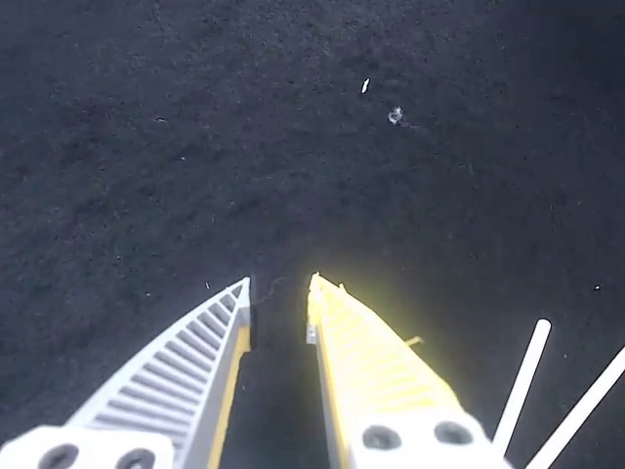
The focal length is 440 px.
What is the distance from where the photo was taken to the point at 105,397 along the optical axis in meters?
0.085

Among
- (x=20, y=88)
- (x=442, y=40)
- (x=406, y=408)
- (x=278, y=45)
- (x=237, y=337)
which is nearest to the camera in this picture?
(x=406, y=408)

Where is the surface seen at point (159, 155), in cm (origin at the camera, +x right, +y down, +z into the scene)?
(-5.7, -2.9, 18.0)

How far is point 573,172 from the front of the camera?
0.741 feet

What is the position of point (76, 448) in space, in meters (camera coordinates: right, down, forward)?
(-0.035, 0.034, 0.069)

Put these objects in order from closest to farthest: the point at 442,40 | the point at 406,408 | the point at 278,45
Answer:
the point at 406,408, the point at 278,45, the point at 442,40

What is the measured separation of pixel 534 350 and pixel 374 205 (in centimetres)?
9.4

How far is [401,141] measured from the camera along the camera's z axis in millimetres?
207

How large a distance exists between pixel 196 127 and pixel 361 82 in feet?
0.265

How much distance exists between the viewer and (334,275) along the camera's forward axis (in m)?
0.183

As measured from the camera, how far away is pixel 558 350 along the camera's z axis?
7.77 inches

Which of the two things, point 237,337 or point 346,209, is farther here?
point 346,209

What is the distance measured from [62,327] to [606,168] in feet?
0.860

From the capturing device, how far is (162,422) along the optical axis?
81 mm

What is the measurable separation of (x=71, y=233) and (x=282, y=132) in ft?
0.306

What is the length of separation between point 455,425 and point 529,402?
0.137 metres

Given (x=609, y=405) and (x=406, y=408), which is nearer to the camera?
(x=406, y=408)

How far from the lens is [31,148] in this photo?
0.171m

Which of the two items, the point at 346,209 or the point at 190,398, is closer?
the point at 190,398

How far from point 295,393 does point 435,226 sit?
0.094 m

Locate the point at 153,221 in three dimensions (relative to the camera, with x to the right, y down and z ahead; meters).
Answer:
(-0.057, -0.003, 0.173)

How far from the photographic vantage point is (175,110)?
0.187 meters

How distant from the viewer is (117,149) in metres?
0.178
